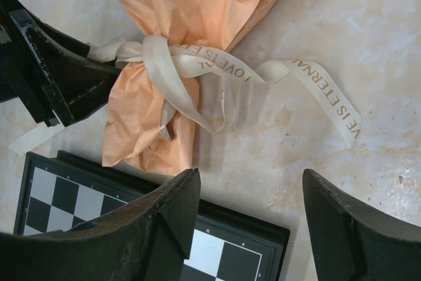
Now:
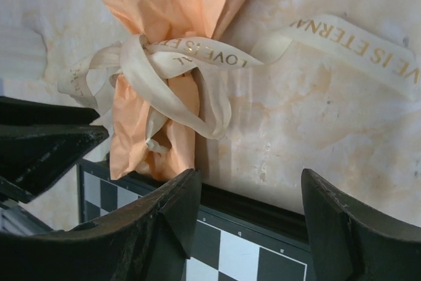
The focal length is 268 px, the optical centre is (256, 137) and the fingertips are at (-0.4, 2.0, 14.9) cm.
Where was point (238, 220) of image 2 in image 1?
[207, 219]
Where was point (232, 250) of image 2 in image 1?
[199, 245]
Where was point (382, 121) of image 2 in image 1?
[323, 153]
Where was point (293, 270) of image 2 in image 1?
[251, 260]
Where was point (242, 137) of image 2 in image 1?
[212, 151]
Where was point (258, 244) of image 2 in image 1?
[223, 239]
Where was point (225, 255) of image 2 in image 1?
[195, 249]
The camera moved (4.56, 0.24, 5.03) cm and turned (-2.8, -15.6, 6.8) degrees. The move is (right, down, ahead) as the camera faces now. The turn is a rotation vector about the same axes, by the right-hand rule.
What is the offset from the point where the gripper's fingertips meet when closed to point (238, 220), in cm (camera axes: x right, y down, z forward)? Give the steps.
Same point in image 1: (207, 219)
Lens distortion: small
Without the rotation = (207, 219) rotated by (2.8, 15.6, -6.8) degrees = (290, 205)
Parallax in x = 290 − 238 = 52 px
Pixels from centre = 290 − 256 = 34 px
Depth = (focal length × move right − pixels from centre × move ahead) ÷ parallax = (268 × 4.56 − 34 × 5.03) ÷ 52 = (1222.08 − 171.02) ÷ 52 = 1051.06 ÷ 52 = 20.2 cm
Right of the camera = (x − centre x) × depth ÷ focal length = (238 − 256) × 20.2 ÷ 268 = -1.4 cm
Down from the camera = (y − centre y) × depth ÷ focal length = (220 − 137) × 20.2 ÷ 268 = 6.3 cm
From the fingertips = (right, down, depth) − fingertips = (-1.4, 6.3, 20.2) − (-0.4, 2.0, 14.9) = (-1.0, 4.3, 5.3) cm
Between the fingers? no
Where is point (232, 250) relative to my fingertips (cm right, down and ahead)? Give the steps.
Same point in image 1: (199, 245)
Lens distortion: small
Without the rotation = (199, 245) rotated by (2.8, 15.6, -6.8) degrees = (285, 230)
Parallax in x = 285 − 232 = 53 px
Pixels from centre = 285 − 256 = 29 px
Depth = (focal length × move right − pixels from centre × move ahead) ÷ parallax = (268 × 4.56 − 29 × 5.03) ÷ 53 = (1222.08 − 145.87) ÷ 53 = 1076.21 ÷ 53 = 20.3 cm
Right of the camera = (x − centre x) × depth ÷ focal length = (232 − 256) × 20.3 ÷ 268 = -1.8 cm
Down from the camera = (y − centre y) × depth ÷ focal length = (250 − 137) × 20.3 ÷ 268 = 8.6 cm
From the fingertips = (right, down, depth) − fingertips = (-1.8, 8.6, 20.3) − (-0.4, 2.0, 14.9) = (-1.4, 6.6, 5.4) cm
Between the fingers? no
